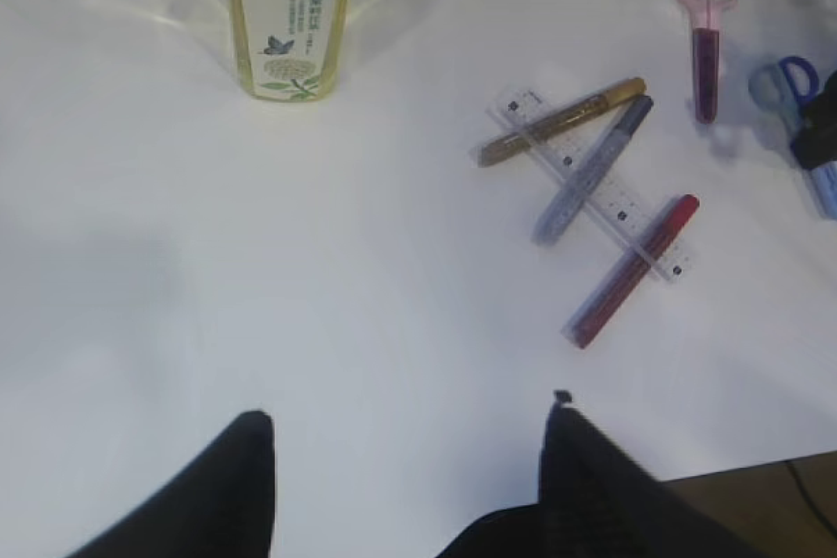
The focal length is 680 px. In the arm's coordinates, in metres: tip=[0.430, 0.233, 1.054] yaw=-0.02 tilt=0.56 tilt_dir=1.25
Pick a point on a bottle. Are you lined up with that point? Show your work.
Bottle: at (290, 31)
Going straight down, the gripper lands at: (311, 411)
Error right in the picture ≈ -0.022 m
Error up in the picture ≈ 0.188 m
Picture right, in the arm's axes = (cos(yaw), sin(yaw)) = (cos(-0.02), sin(-0.02)) = (1.000, -0.020)
Picture up, in the arm's axes = (-sin(yaw), cos(yaw)) = (0.020, 1.000)
Move = error right × picture right + error up × picture up = -0.022 × (1.000, -0.020) + 0.188 × (0.020, 1.000) = (-0.018, 0.188) m
Goal = tip + move = (0.430, 0.233) + (-0.018, 0.188) = (0.412, 0.421) m
Distance to move = √((-0.018)² + 0.188²) = 0.189 m
Lined up (within 0.02 m)? 0.189 ≥ 0.02, so no
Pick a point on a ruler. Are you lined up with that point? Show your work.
Ruler: at (625, 215)
Going straight down, the gripper lands at: (311, 411)
Error right in the picture ≈ 0.199 m
Error up in the picture ≈ 0.128 m
Picture right, in the arm's axes = (cos(yaw), sin(yaw)) = (cos(-0.02), sin(-0.02)) = (1.000, -0.020)
Picture up, in the arm's axes = (-sin(yaw), cos(yaw)) = (0.020, 1.000)
Move = error right × picture right + error up × picture up = 0.199 × (1.000, -0.020) + 0.128 × (0.020, 1.000) = (0.202, 0.124) m
Goal = tip + move = (0.430, 0.233) + (0.202, 0.124) = (0.632, 0.357) m
Distance to move = √(0.202² + 0.124²) = 0.237 m
Lined up (within 0.02 m)? 0.237 ≥ 0.02, so no
